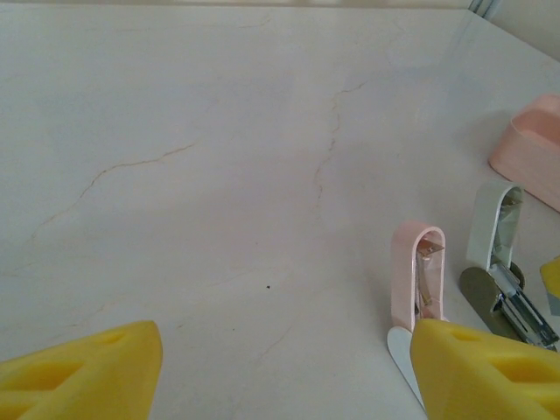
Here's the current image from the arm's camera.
For the pink stapler seen at (418,281) and the tray seen at (531,150), which is farther from the camera? Reply in plain English.
Answer:
The farther one is the tray.
What depth would a depth sensor at the camera report for the surface at (255,80)? Reply in plain English.
Answer:
It's about 358 mm away.
how far past the surface at (8,287) is the surface at (234,118), depth-wise
Reply in plain English.
Answer:
130 mm, approximately.
Depth-wise, the surface at (488,178) or the surface at (9,325): which comes first? Reply in plain English.
Answer:
The surface at (9,325) is nearer.
From the camera, how far is the surface at (465,59)? Reply in plain English.
Answer:
Its depth is about 500 mm.
What is the depth value of the surface at (504,142)? Reply in plain English.
Answer:
304 mm from the camera.
